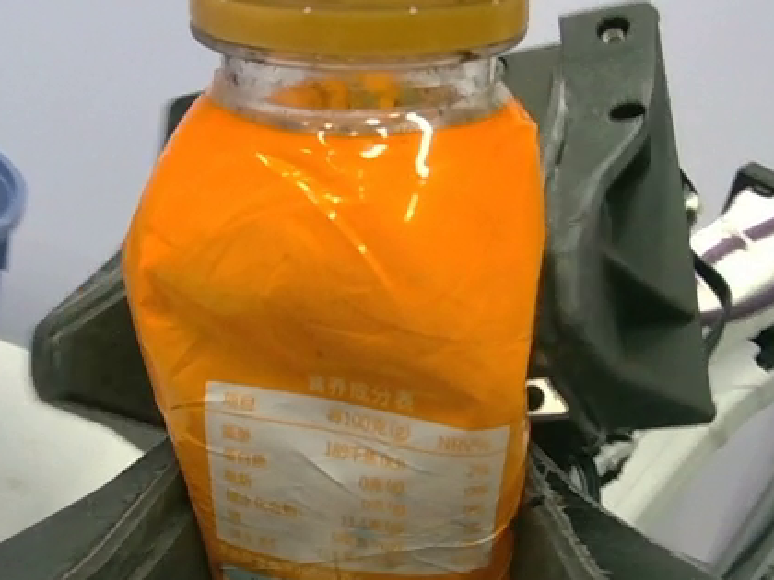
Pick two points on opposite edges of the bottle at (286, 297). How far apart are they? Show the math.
True size ≈ 5.0 cm
Edge pixels: (129, 297), (535, 297)
Size in the image = 535 - 129 = 406 px
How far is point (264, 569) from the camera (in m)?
0.11
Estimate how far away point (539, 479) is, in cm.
11.3
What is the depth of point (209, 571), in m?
0.12
